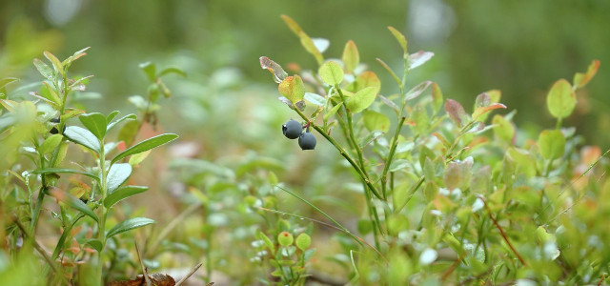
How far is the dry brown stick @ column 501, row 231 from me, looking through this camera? 10.1 in
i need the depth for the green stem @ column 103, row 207 10.9 in
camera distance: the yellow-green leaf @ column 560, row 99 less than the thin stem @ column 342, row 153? Nope
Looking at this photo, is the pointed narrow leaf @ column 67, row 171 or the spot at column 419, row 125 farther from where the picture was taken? The spot at column 419, row 125
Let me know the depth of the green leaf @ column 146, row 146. 10.6 in
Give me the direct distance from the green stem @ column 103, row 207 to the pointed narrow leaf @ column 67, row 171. 1.1 in
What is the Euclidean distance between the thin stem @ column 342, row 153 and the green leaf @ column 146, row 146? 2.9 in
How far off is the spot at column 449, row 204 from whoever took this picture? 9.6 in
